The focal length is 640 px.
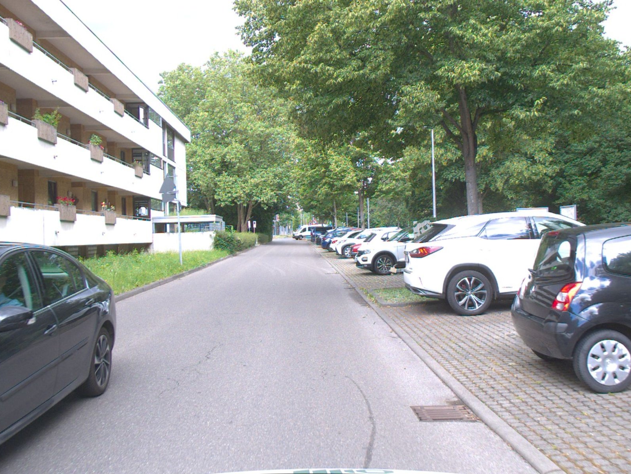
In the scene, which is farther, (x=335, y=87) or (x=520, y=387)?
(x=335, y=87)

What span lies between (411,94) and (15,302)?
28.2 ft

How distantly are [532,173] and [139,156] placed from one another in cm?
2566

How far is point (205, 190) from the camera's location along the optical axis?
232 feet

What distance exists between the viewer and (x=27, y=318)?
4.11m

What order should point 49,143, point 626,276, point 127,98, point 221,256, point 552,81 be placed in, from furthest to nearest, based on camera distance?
point 127,98 > point 221,256 > point 49,143 > point 552,81 > point 626,276

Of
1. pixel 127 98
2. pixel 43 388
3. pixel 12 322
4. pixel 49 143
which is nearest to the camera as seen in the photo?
pixel 12 322

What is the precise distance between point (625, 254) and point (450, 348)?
7.90 ft

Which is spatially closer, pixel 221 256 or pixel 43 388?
pixel 43 388

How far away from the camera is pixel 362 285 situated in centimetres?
1810

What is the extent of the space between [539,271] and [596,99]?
6.98m

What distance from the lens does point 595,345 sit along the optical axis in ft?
18.8

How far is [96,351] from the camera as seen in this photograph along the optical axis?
573 cm

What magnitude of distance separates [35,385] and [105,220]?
2691 cm

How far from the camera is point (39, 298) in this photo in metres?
4.97

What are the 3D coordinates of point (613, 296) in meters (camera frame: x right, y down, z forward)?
(2.53, 0.48, 5.44)

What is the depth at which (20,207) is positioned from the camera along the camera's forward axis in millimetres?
20705

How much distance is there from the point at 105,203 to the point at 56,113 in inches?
303

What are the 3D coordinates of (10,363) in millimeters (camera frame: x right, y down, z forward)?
(-1933, 764, 4017)

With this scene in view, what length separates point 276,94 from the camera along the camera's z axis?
47.2 ft

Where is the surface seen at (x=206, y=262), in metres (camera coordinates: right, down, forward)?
(-4.97, 1.10, 29.04)

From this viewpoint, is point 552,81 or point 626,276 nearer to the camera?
point 626,276

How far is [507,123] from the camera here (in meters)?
18.1
